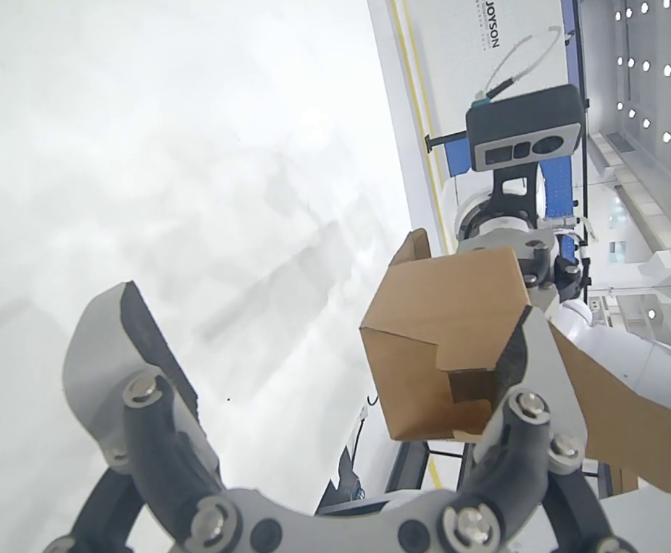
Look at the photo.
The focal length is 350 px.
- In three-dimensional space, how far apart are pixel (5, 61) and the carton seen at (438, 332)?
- Roughly 25.4cm.
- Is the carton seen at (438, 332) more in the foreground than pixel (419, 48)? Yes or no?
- Yes.
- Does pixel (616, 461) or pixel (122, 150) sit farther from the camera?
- Pixel (122, 150).
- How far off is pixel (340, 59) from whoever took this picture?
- Roughly 48.1cm.
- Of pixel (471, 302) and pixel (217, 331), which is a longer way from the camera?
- Pixel (217, 331).
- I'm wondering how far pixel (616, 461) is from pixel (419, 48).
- Roughly 316.3cm.
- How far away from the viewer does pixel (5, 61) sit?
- Roughly 16.7cm.
